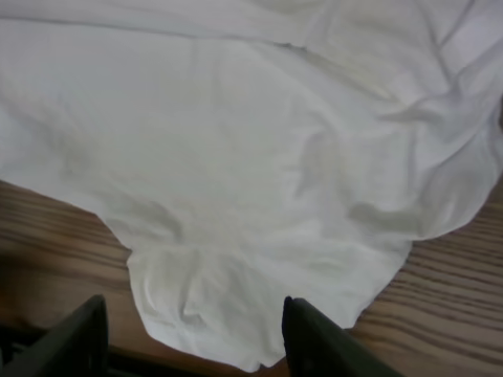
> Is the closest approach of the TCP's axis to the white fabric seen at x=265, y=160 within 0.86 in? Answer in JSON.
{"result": false}
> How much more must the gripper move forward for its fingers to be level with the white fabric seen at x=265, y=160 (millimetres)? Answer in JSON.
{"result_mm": 185}
